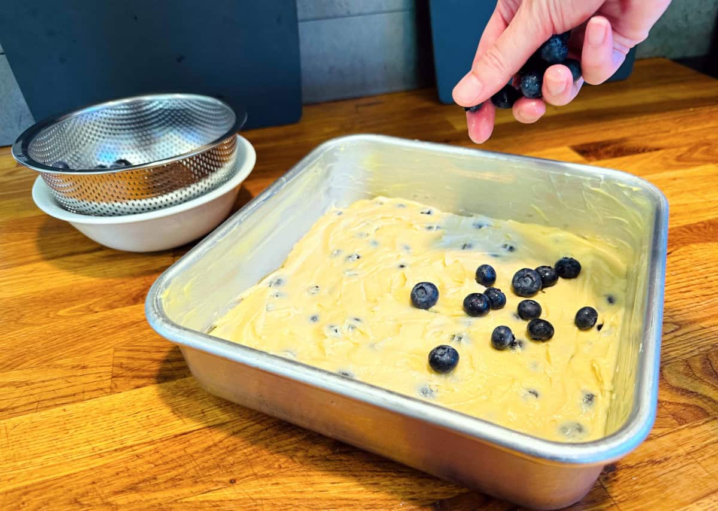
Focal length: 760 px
Report the depth value at the white ceramic bowl.
Answer:
48.4 cm.
